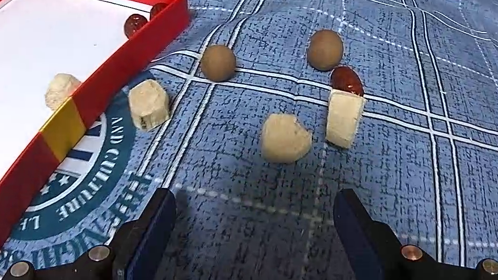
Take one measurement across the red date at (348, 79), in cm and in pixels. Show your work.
Physical size: about 2.0 cm
Edges: (330, 74), (362, 83)
Size in the image = sqrt((362 - 330)^2 + (83 - 74)^2) = 33 px
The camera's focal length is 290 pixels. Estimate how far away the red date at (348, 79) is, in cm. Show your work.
Depth = focal length * physical size / size in the image = 290 * 2.0 / 33 = 17.6 cm
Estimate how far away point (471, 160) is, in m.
0.144
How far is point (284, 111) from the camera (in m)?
0.162
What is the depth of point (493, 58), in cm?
21.5
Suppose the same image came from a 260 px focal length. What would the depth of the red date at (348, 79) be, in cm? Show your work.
Depth = focal length * physical size / size in the image = 260 * 2.0 / 33 = 15.8 cm
